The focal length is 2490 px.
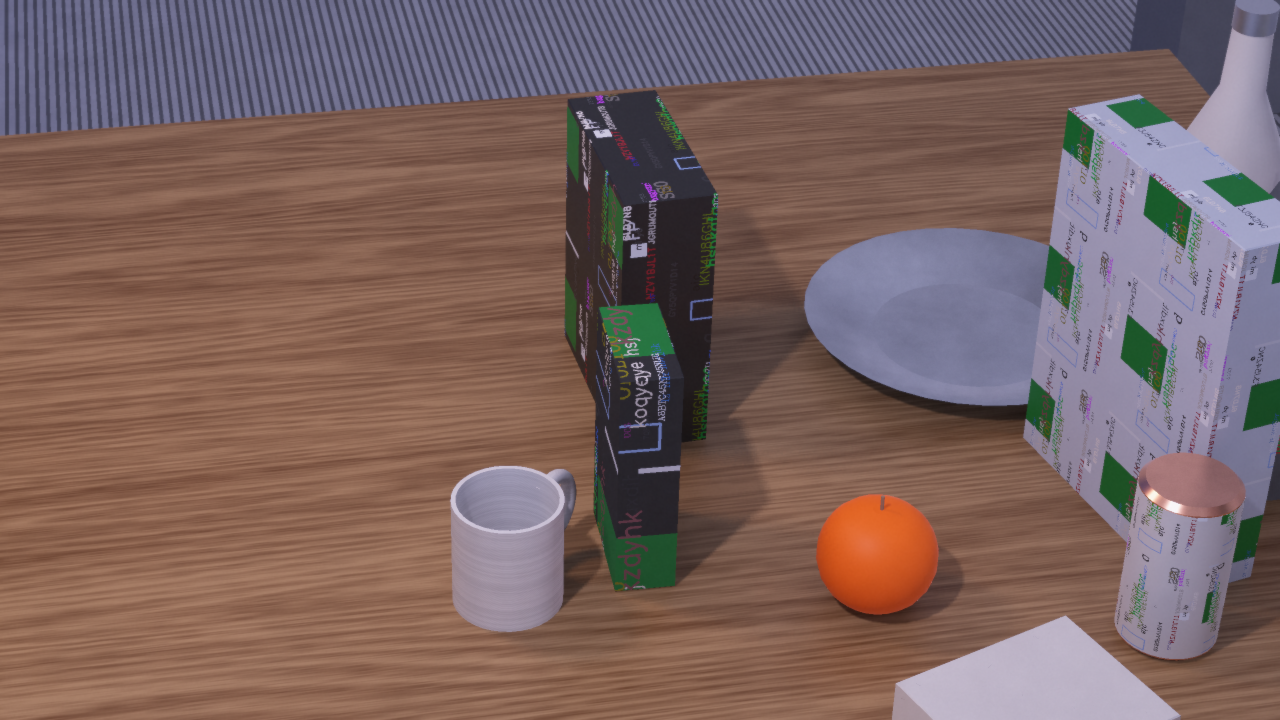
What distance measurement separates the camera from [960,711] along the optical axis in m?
1.479

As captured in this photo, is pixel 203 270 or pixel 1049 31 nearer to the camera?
pixel 203 270

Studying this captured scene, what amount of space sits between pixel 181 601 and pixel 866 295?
60.8 centimetres

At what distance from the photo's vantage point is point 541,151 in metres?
2.130

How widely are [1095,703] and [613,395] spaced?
35.3cm

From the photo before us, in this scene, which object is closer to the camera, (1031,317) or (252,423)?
(252,423)

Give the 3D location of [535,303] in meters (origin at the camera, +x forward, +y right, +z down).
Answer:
(1.925, -0.081, -0.044)

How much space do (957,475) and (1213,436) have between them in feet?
0.750

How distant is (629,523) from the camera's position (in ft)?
5.256

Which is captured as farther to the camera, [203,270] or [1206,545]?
[203,270]

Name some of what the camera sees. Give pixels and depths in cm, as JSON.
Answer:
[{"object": "mug", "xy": [515, 561], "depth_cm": 156.4}]

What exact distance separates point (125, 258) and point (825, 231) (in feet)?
1.843

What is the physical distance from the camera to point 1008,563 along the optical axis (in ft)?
5.473

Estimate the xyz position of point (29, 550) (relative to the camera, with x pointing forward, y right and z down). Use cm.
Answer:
(165.1, -40.5, 12.6)

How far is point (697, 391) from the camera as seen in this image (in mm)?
1753

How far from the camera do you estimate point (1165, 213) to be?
61.61 inches

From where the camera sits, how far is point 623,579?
162.7 cm

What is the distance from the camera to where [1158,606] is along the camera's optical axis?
5.128 feet
